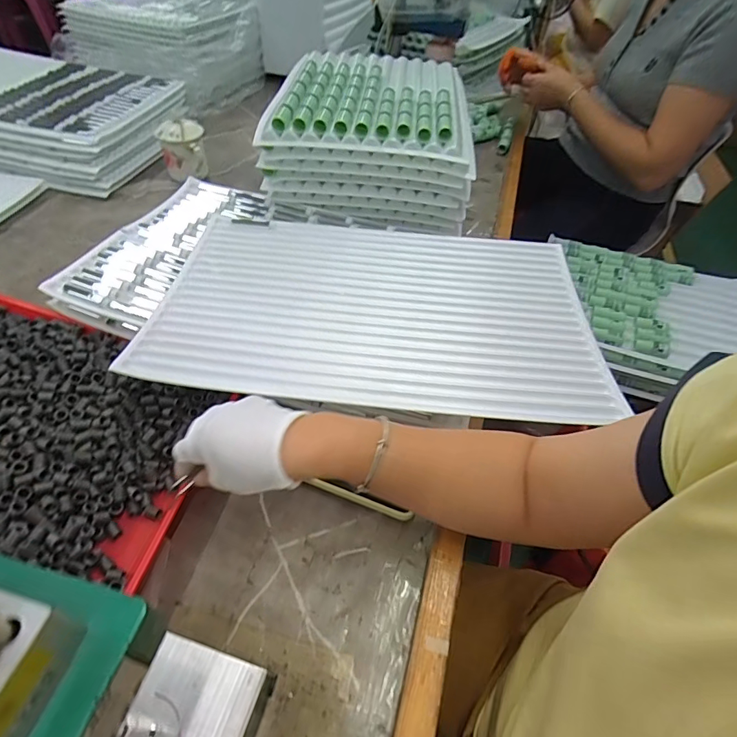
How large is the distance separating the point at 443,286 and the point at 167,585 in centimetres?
44.4

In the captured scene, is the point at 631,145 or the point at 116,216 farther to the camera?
the point at 631,145

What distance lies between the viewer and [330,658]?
37.1 centimetres

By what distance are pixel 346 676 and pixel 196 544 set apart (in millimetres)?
181

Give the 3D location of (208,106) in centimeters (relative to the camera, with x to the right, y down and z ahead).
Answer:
(-38.9, -63.7, 108.1)

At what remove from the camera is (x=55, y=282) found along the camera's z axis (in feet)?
1.70

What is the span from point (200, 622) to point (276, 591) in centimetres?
6.7

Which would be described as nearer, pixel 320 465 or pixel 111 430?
pixel 320 465

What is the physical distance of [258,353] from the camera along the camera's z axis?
46.2 cm

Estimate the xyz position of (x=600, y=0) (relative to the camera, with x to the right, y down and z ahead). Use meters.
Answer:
(0.950, -1.505, 1.820)

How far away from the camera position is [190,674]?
31.9cm

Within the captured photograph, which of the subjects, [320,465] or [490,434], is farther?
[490,434]

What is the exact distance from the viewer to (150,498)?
43.9 cm

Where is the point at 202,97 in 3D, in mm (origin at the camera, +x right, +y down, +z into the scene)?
(-392, -639, 1048)

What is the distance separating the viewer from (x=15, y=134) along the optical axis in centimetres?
79.3

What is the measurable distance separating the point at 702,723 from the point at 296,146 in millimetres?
685

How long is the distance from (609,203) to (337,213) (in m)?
0.75

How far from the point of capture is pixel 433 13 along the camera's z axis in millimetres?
950

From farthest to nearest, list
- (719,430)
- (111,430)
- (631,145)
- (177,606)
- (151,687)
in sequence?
1. (631,145)
2. (111,430)
3. (177,606)
4. (151,687)
5. (719,430)

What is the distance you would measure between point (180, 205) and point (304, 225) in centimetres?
19.6

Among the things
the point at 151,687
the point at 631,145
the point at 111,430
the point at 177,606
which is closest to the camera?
the point at 151,687

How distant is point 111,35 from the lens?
993 mm

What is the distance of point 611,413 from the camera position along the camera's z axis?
0.43 m
